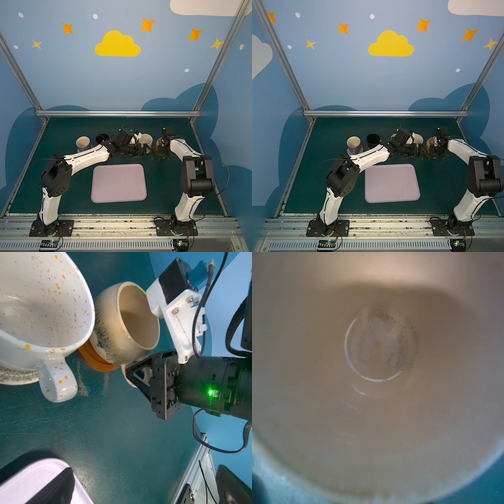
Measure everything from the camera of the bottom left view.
> teleop check: sideways distance from claw to the speckled cream mug at 18,302?
Left: 145 millimetres
> Do we move right or left to line up with the mustard-tan mug at 107,339?
Left
> Work out how far left or right the brown coaster at 96,364 is from the claw.
Left: 76 millimetres
> How far forward until the jaws are level with the speckled cream mug at 18,302?
Approx. 131 millimetres
